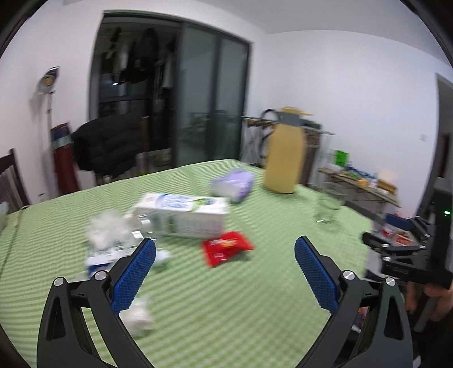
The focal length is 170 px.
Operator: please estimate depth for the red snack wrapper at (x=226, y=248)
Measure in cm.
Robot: Approximately 33.1 cm
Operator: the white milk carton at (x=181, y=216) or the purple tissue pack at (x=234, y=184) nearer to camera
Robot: The white milk carton
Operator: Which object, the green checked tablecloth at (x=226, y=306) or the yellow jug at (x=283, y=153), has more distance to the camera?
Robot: The yellow jug
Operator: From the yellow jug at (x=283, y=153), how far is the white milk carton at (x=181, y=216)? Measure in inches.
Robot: Approximately 16.0 in
